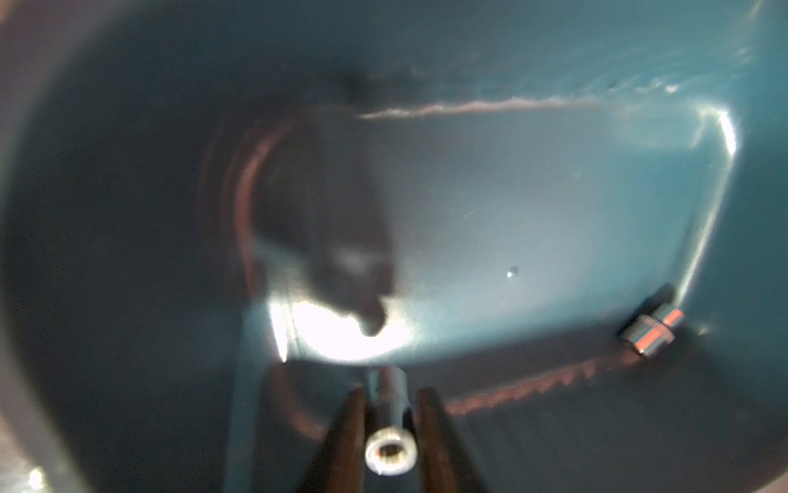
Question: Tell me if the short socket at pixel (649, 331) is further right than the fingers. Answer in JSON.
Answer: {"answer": true}

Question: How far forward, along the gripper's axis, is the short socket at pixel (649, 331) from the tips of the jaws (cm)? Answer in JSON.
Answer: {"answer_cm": 5.1}

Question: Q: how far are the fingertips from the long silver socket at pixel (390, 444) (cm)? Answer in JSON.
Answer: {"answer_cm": 1.2}

